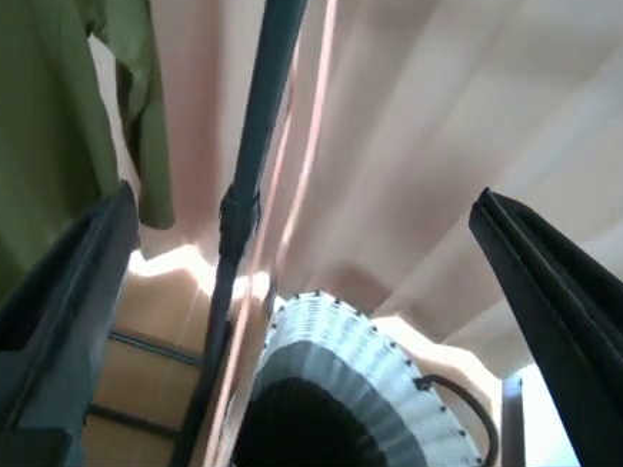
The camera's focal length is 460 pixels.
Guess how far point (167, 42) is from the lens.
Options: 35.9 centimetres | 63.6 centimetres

63.6 centimetres

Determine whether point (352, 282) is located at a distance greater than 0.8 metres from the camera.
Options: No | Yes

Yes

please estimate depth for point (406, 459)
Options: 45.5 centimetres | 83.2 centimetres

83.2 centimetres

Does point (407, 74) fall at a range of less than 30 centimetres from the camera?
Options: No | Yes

No

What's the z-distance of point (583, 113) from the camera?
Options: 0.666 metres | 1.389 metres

0.666 metres

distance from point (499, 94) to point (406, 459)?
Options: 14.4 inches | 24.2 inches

24.2 inches

